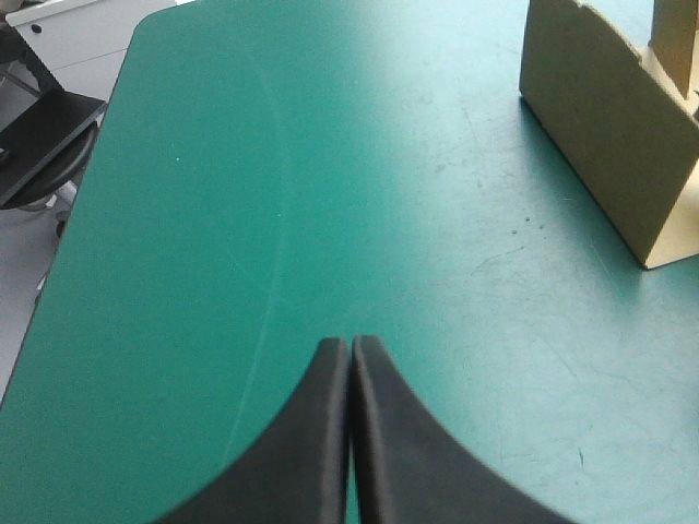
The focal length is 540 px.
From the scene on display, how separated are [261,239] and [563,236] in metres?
0.203

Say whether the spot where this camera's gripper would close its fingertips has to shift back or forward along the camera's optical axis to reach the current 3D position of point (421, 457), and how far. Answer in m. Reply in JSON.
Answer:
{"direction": "back", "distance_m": 0.048}

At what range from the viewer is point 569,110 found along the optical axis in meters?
0.352

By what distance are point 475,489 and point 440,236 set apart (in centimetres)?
29.8

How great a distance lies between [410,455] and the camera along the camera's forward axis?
0.238 feet

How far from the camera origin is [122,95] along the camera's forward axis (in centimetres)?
54.9

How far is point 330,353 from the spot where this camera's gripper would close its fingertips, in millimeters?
16

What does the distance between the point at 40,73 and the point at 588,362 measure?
139.8 centimetres

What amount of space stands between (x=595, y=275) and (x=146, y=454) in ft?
0.914

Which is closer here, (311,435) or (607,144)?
(311,435)

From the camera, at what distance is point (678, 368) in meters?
0.277

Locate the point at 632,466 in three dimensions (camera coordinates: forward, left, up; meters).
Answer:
(0.255, -0.135, -0.109)

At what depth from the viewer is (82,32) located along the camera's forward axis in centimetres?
130.5

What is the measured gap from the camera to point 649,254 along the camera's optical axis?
0.305m

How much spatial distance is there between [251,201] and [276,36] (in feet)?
0.730

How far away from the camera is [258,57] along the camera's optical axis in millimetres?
537

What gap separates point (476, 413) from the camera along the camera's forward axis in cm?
28.5

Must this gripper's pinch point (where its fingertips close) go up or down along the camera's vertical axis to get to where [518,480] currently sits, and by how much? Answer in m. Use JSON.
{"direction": "down", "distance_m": 0.087}

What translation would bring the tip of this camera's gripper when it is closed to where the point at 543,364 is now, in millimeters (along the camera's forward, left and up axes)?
(173, -105, -38)

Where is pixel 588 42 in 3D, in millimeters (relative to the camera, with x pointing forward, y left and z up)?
(307, -137, 109)

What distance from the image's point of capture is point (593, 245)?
0.329 m

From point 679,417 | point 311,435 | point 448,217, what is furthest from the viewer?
point 448,217

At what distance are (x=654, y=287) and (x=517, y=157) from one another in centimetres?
12.6

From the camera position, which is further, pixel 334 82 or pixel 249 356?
pixel 334 82

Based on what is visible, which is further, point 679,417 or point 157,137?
point 157,137

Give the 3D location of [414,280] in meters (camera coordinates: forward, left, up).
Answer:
(0.341, -0.044, -0.029)

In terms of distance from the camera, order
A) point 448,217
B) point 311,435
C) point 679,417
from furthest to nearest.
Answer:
point 448,217 → point 679,417 → point 311,435
